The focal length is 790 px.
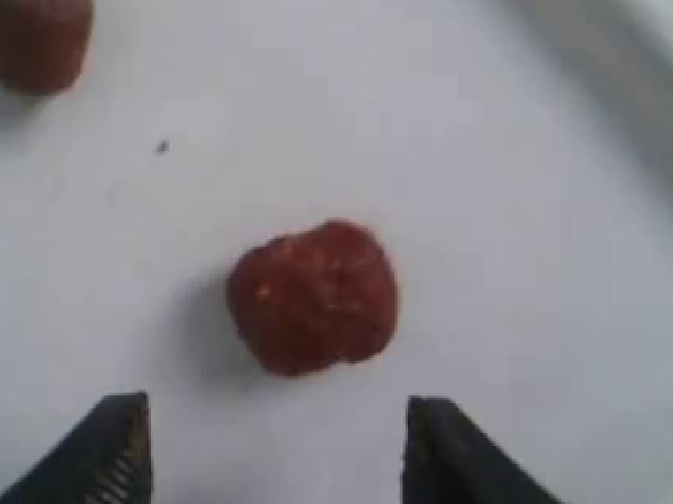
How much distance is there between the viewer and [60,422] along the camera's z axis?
0.506ft

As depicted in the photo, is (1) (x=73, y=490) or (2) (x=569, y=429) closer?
(1) (x=73, y=490)

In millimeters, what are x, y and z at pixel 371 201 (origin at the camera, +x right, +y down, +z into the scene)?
(6, -9, 145)

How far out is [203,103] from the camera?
0.457 feet

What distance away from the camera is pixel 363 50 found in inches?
5.46

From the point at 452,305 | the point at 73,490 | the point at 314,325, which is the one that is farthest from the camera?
the point at 452,305

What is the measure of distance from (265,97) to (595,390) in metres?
0.084

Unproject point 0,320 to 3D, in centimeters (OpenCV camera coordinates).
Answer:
(-6.4, 1.3, 14.8)

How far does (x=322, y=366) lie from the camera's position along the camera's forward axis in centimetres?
13.4

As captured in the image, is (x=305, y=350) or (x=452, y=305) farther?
(x=452, y=305)

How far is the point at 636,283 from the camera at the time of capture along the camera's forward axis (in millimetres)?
152

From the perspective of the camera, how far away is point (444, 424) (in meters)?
0.107

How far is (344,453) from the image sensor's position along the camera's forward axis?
159mm

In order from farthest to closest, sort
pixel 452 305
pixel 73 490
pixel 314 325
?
1. pixel 452 305
2. pixel 314 325
3. pixel 73 490

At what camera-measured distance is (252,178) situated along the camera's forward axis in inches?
5.63

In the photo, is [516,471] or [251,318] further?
[251,318]

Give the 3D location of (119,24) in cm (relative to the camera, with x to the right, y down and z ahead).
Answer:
(-3.8, -4.0, 13.5)

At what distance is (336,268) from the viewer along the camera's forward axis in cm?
13.0

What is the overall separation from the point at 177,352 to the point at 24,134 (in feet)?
0.163

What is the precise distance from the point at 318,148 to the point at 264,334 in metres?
0.035

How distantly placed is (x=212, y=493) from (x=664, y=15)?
0.121 metres

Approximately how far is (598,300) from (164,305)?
81 mm

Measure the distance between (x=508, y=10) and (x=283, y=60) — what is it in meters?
0.039
